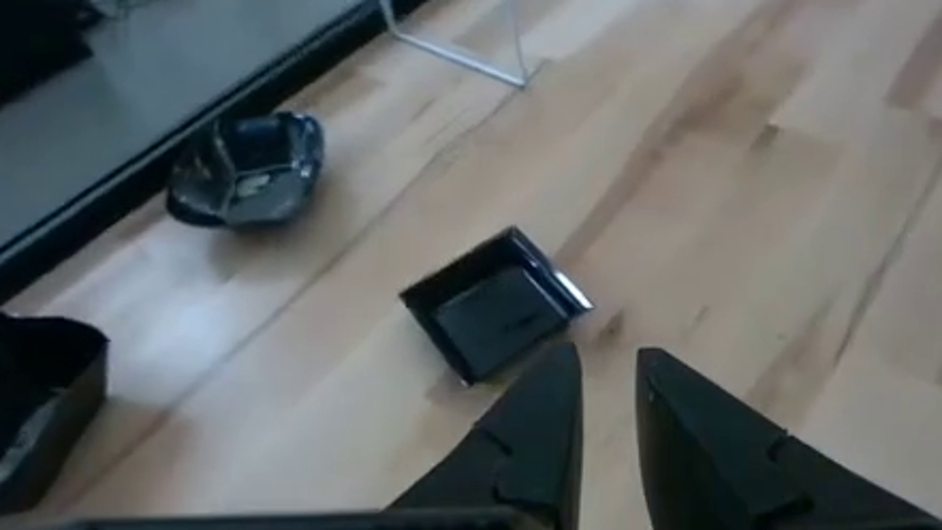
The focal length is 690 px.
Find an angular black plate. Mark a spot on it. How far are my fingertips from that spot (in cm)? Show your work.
Where the fingertips would meet: pixel (613, 375), depth ≈ 11.0 cm
Angular black plate: pixel (496, 300), depth ≈ 30.6 cm
Forward = object depth - fingertip depth = 30.6 - 11.0 = 19.6 cm
Right of the fingertips ≈ -3.3 cm
Down from the fingertips ≈ 0.1 cm
Total distance = sqrt(forward^2 + right^2 + down^2) = sqrt(19.6^2 + (-3.3)^2 + 0.1^2) = 19.9 cm
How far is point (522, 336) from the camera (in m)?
0.291
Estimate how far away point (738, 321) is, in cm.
29.5
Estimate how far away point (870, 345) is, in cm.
28.1
